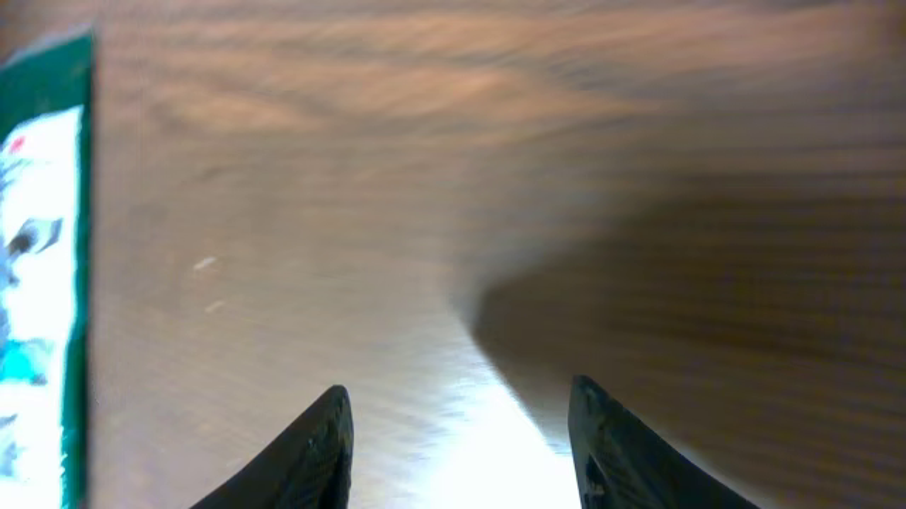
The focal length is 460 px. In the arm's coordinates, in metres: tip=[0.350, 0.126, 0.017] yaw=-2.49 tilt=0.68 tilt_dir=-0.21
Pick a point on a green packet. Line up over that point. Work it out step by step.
Green packet: at (46, 75)
Spot straight below the gripper: (501, 392)
Error right in the picture ≈ -0.252 m
Error up in the picture ≈ 0.137 m
Picture right, in the arm's axes = (cos(yaw), sin(yaw)) = (cos(-2.49), sin(-2.49)) = (-0.795, -0.606)
Picture up, in the arm's axes = (-sin(yaw), cos(yaw)) = (0.606, -0.795)
Move = error right × picture right + error up × picture up = -0.252 × (-0.795, -0.606) + 0.137 × (0.606, -0.795) = (0.283, 0.044) m
Goal = tip + move = (0.350, 0.126) + (0.283, 0.044) = (0.633, 0.170) m
Length of the move = √(0.283² + 0.044²) = 0.286 m
Lined up already (within 0.02 m)? 0.286 ≥ 0.02, so no
